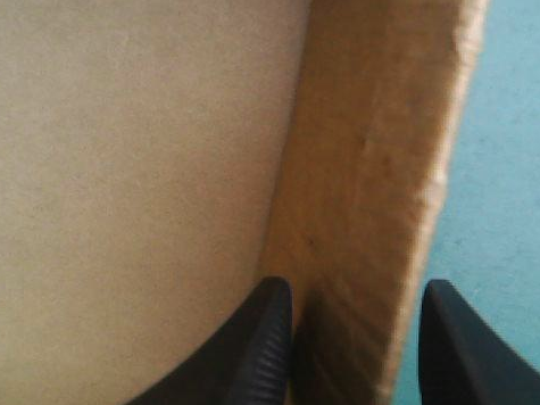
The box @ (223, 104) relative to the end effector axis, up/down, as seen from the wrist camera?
Up 30 millimetres
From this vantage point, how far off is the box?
Around 179 millimetres
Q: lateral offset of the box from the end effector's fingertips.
Left 42 millimetres
